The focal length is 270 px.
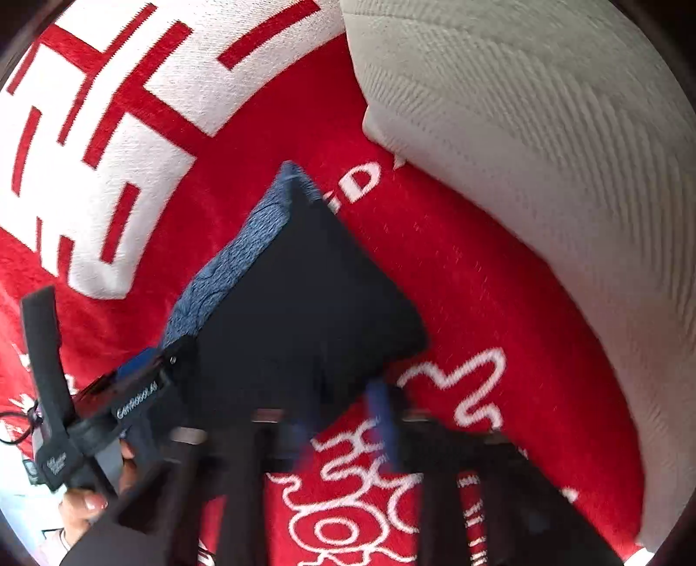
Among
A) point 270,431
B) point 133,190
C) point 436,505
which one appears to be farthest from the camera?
point 133,190

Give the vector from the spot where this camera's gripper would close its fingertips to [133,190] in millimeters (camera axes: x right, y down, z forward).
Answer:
(-188, -130, 41)

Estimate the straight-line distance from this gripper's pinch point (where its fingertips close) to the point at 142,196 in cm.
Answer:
22.7

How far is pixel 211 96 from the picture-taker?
0.480ft

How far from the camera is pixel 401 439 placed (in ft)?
0.220

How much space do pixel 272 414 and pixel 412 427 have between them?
45mm

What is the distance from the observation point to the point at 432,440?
0.213 ft

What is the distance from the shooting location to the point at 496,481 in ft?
0.154

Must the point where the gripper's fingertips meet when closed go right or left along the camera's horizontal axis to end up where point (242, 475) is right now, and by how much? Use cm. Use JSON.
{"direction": "left", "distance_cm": 2.6}

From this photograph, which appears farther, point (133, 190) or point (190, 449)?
point (133, 190)

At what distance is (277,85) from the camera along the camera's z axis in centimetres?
15.9

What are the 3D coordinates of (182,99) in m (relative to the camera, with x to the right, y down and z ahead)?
(-0.124, -0.151, 0.136)

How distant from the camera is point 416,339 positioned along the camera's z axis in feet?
0.411

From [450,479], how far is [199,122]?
0.837 feet

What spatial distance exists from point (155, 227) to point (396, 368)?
248mm

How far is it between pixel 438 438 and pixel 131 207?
28.0 centimetres

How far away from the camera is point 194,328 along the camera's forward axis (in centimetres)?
19.0

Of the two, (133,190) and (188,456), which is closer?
(188,456)

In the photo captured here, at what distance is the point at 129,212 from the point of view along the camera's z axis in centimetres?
18.3

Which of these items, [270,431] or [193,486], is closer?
[193,486]

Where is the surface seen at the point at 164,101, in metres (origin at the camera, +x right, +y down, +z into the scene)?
(-0.137, -0.149, 0.130)

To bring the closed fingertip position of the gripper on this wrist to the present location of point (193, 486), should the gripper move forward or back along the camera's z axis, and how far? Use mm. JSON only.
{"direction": "back", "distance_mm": 84}

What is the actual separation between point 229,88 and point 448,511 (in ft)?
0.848

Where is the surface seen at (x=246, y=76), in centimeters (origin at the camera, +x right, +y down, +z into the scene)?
(-7.4, -16.9, 14.5)

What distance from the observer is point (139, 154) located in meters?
0.151

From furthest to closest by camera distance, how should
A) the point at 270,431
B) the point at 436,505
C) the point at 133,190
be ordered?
the point at 133,190 > the point at 270,431 > the point at 436,505
